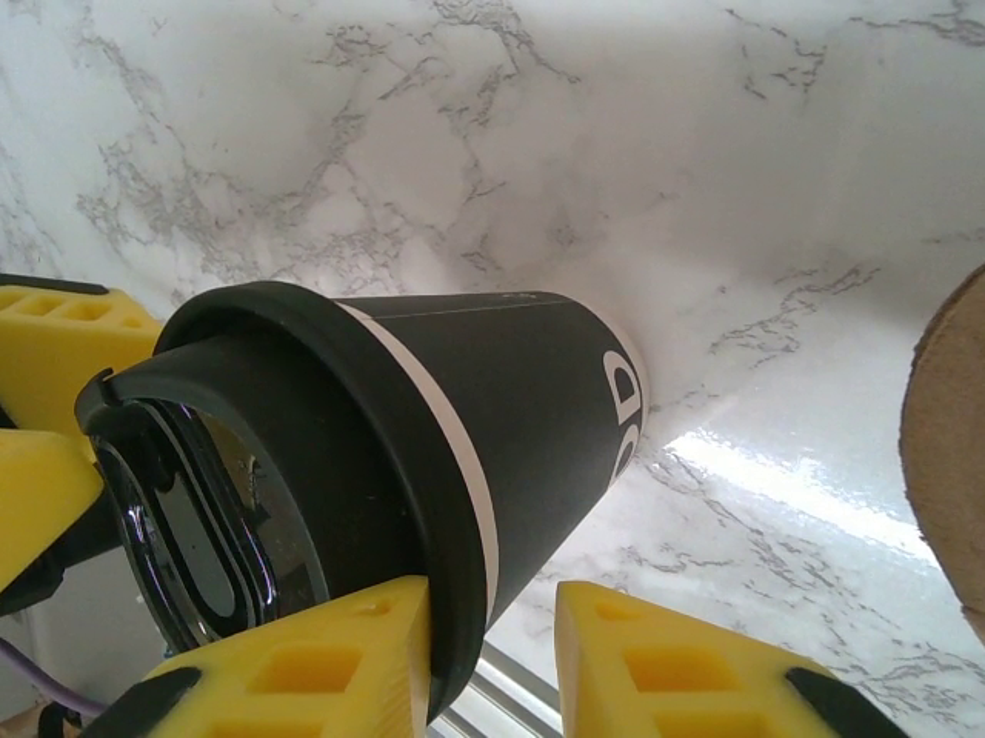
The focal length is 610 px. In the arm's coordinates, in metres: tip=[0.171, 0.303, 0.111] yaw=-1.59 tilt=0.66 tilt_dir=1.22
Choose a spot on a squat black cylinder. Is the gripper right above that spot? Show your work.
Squat black cylinder: at (494, 411)
Going straight down, the gripper lands at: (496, 607)
Gap right in the image ≈ -0.010 m
Gap up in the image ≈ 0.026 m
Image right, in the arm's axes = (cos(yaw), sin(yaw)) = (cos(-1.59), sin(-1.59)) = (-0.019, -1.000)
Image up, in the arm's axes = (-sin(yaw), cos(yaw)) = (1.000, -0.019)
Move = gap right × image right + gap up × image up = -0.010 × (-0.019, -1.000) + 0.026 × (1.000, -0.019) = (0.026, 0.010) m
New position = tip + move = (0.171, 0.303) + (0.026, 0.010) = (0.197, 0.313) m
Distance to move = √(0.026² + 0.010²) = 0.028 m
Lined up (within 0.02 m)? 0.028 ≥ 0.02, so no
